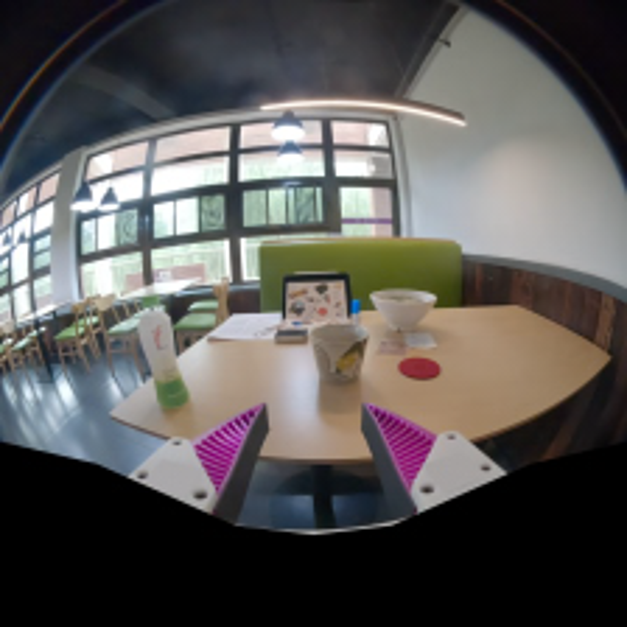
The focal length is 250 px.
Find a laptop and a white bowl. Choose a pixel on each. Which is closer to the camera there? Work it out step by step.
Laptop: at (317, 295), depth ≈ 86.1 cm
White bowl: at (404, 309), depth ≈ 60.4 cm
Compare the depths: 60.4 < 86.1
Closer to the camera: white bowl
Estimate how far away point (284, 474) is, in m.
1.000
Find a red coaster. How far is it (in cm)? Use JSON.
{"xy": [421, 368], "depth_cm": 43.0}
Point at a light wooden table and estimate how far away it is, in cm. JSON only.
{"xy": [491, 359], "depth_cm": 41.9}
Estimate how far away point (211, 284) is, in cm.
303.3
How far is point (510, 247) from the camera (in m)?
1.167
